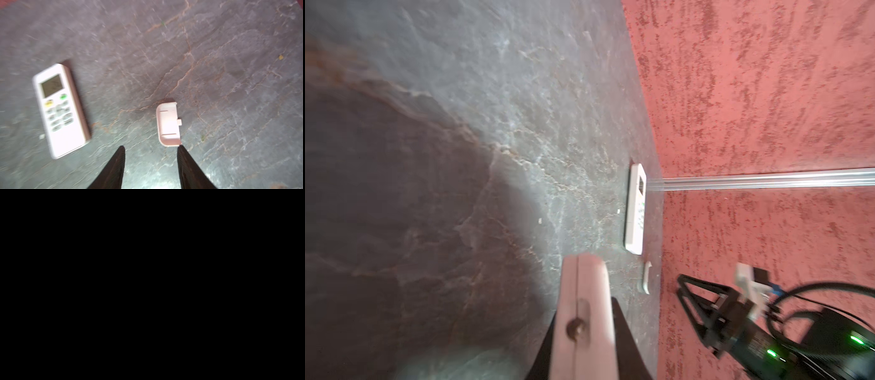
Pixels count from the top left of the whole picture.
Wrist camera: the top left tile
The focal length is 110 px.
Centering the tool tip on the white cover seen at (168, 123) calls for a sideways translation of 3 cm right.
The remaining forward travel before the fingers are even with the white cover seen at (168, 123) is 6 cm.
